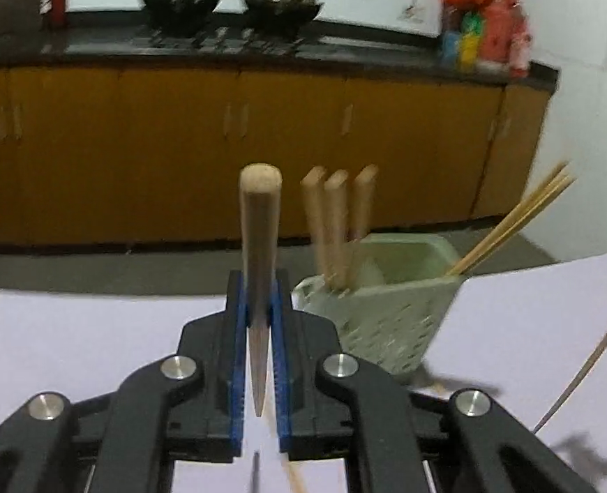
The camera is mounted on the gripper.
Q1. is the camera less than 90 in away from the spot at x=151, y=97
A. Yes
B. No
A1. A.

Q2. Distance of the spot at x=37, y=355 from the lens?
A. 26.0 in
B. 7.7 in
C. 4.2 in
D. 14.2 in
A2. D.

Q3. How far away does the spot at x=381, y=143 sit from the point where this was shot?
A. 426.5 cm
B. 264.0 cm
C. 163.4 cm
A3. C.

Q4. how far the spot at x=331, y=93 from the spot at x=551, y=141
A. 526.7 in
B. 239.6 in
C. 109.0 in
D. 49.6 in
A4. D.

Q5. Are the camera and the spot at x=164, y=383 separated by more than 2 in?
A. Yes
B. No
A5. A.

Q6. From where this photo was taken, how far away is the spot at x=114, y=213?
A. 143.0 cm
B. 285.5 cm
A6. A.

